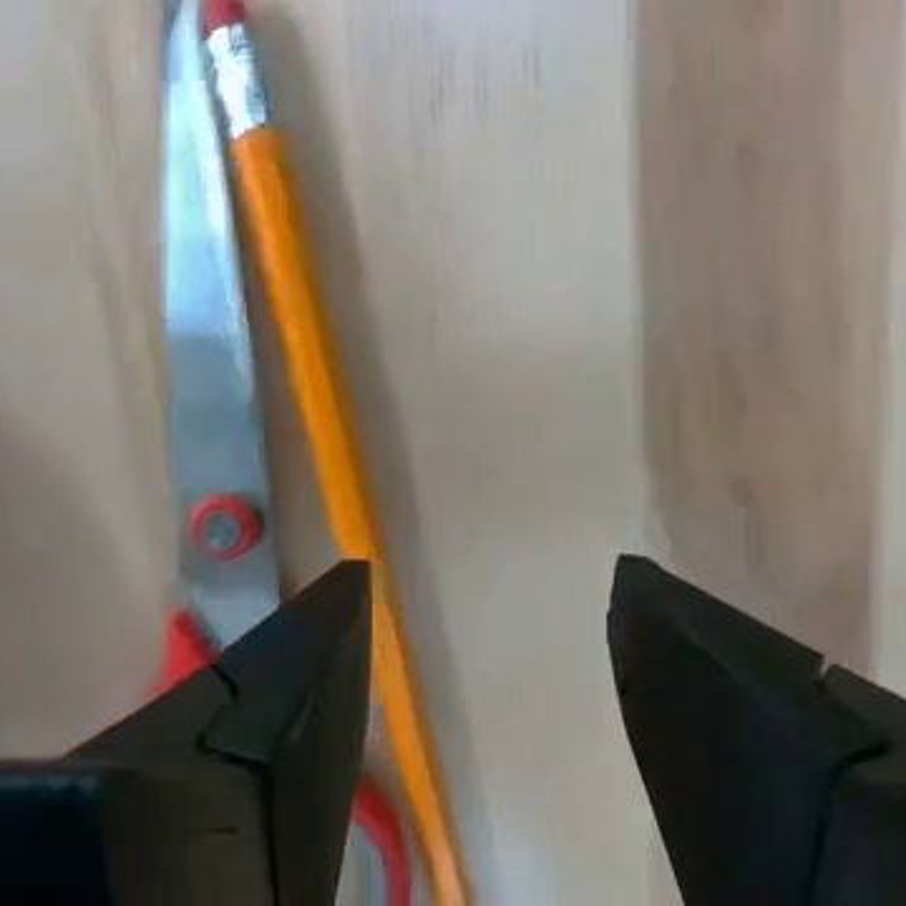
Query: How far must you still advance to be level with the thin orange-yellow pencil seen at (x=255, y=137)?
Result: Roughly 0.033 m.
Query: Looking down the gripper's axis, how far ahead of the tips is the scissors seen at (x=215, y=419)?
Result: Still 0.029 m.
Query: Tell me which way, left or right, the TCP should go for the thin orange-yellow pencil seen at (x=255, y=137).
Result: Left, judging by the image.
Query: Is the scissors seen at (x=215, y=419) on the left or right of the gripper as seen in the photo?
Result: Left, judging by the image.
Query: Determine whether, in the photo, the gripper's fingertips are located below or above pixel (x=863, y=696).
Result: In the photo, the gripper's fingertips are above pixel (x=863, y=696).
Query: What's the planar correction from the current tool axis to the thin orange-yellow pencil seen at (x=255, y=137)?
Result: Move 0.036 m left and 0.059 m up.
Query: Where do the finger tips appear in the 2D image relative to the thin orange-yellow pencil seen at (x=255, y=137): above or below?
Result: In the 2D image, the finger tips are below the thin orange-yellow pencil seen at (x=255, y=137).
